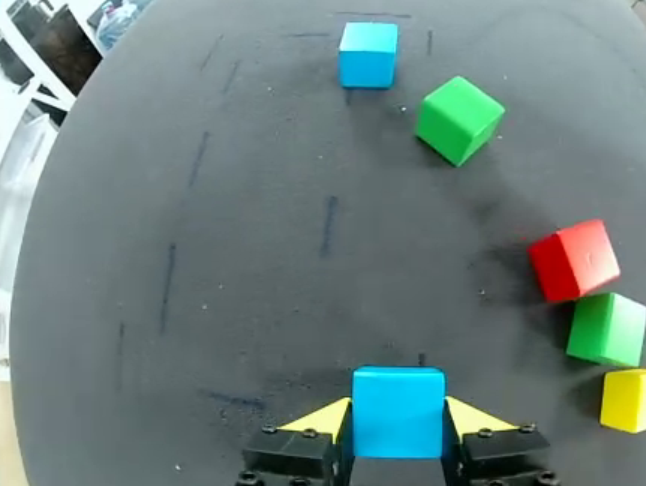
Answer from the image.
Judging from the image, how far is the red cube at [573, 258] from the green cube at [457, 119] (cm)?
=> 8.1
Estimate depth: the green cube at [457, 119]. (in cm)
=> 12.7
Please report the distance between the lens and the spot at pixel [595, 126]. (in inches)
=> 5.9
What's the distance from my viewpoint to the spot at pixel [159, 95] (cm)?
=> 20.2
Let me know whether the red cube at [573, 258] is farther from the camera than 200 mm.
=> No
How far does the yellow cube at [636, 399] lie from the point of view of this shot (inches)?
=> 3.1
